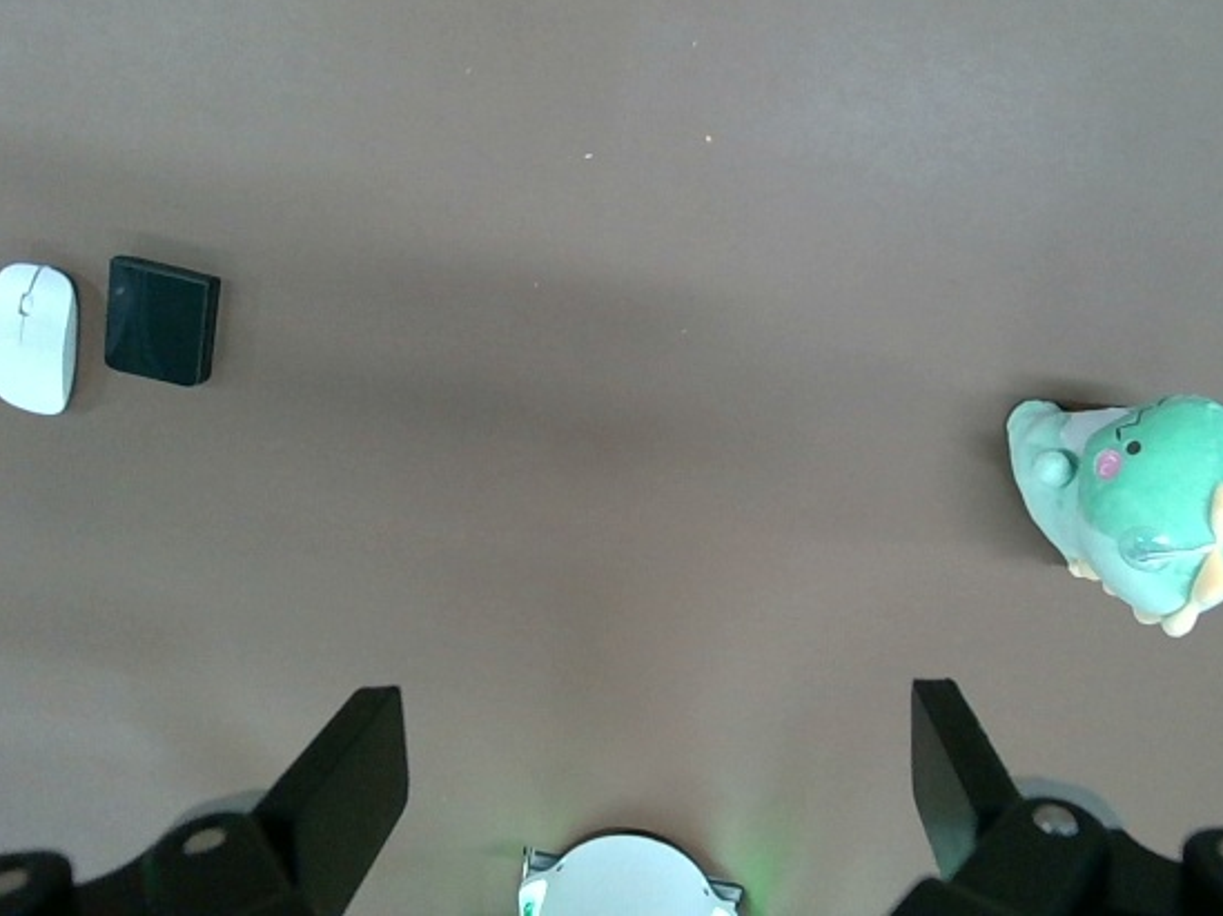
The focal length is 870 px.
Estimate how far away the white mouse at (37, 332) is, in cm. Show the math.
Physical size: about 11.3 cm
Opposite edges: (37, 264), (37, 413)
Size in the image = 413 - 264 = 149 px
Distance from the camera = focal length * physical size / size in the image = 870 * 11.3 / 149 = 66.0 cm
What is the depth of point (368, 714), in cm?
13.7
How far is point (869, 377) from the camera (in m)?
0.620
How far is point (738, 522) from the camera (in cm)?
65.1
